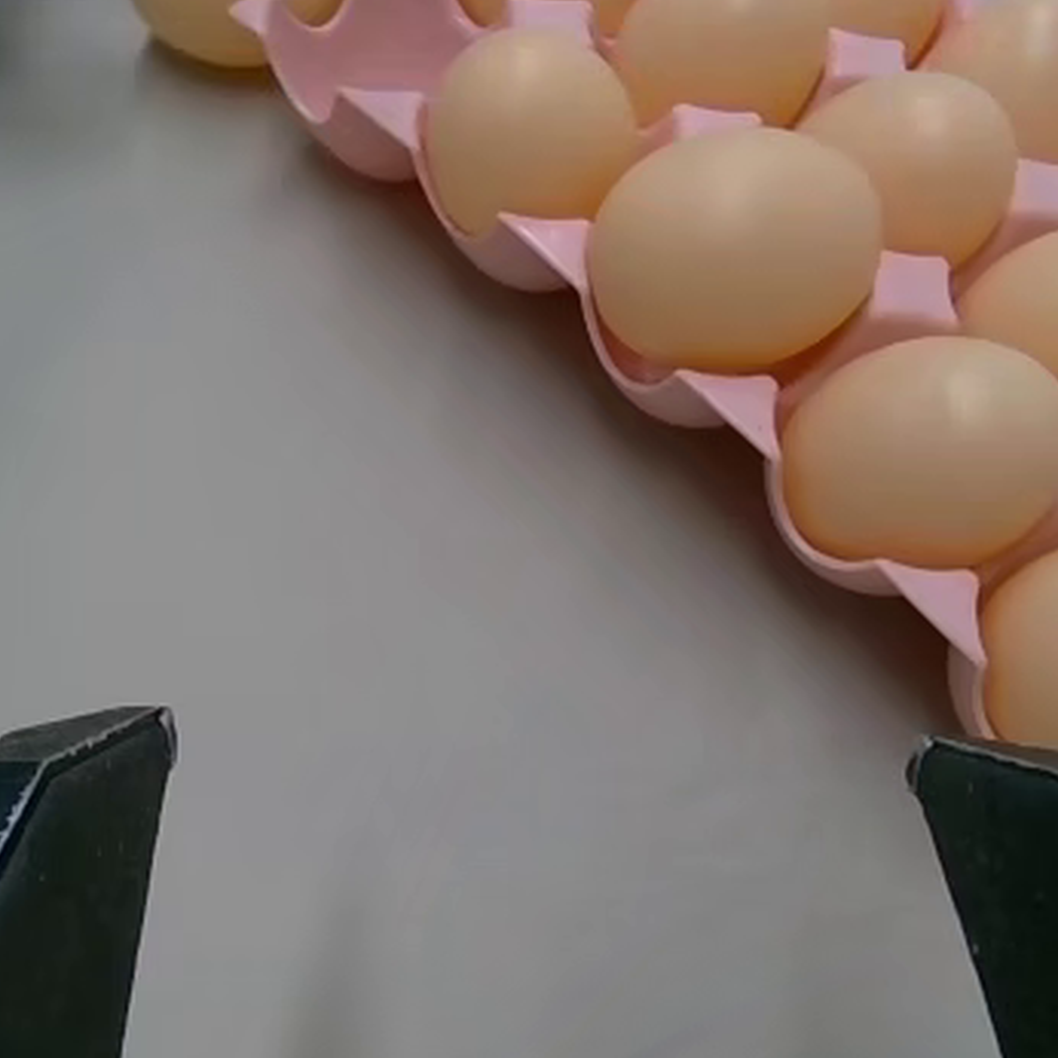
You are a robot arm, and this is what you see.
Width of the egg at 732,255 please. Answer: 4.8 cm
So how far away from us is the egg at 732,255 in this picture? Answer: 19.2 cm
